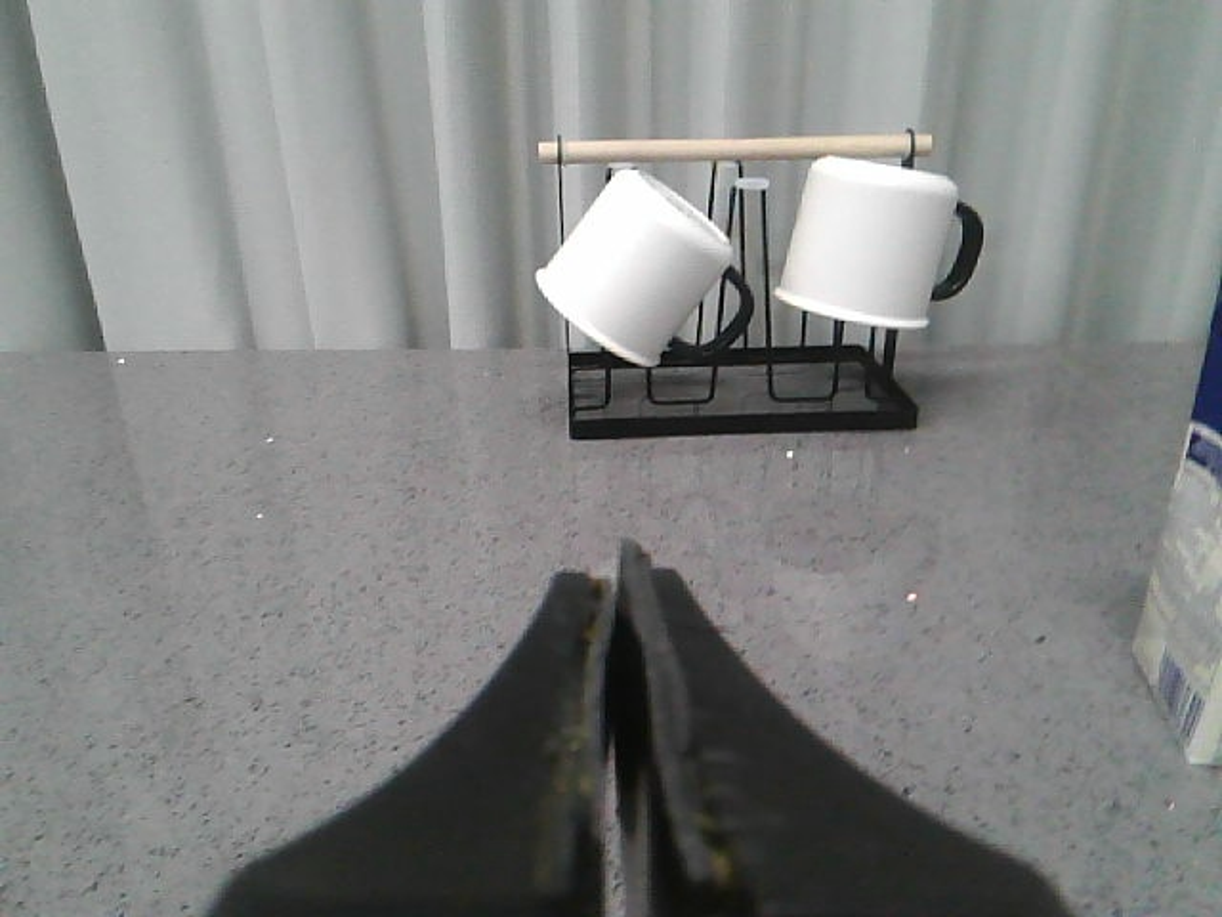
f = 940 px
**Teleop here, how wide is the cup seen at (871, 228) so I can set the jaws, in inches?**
The cup seen at (871, 228) has a width of 3.4 in.

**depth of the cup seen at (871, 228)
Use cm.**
The distance between the lens and the cup seen at (871, 228) is 52.8 cm.

